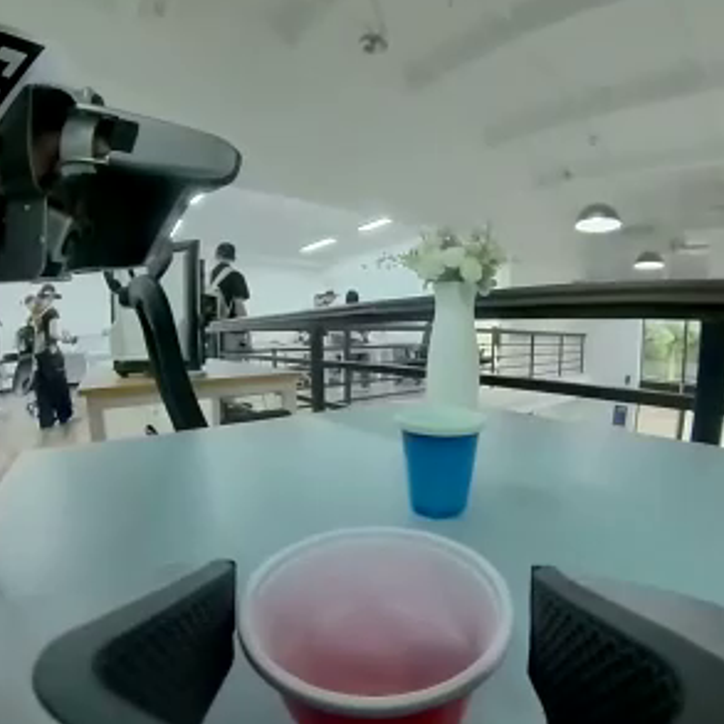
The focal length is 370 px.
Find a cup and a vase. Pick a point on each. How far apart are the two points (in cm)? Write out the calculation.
Cup: pixel (441, 436), depth ~ 27.9 cm
Vase: pixel (453, 347), depth ~ 62.4 cm
Difference across the image ~ 13.4 cm
Depth difference = 62.4 - 27.9 = 34.5 cm
Distance = sqrt(difference across the image**2 + depth difference**2) = sqrt(13.4**2 + 34.5**2) = 37.0 cm
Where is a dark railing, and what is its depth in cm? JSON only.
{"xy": [693, 300], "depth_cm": 58.1}
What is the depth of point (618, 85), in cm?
287.9
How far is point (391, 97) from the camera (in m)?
3.44
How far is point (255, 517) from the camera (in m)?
0.31
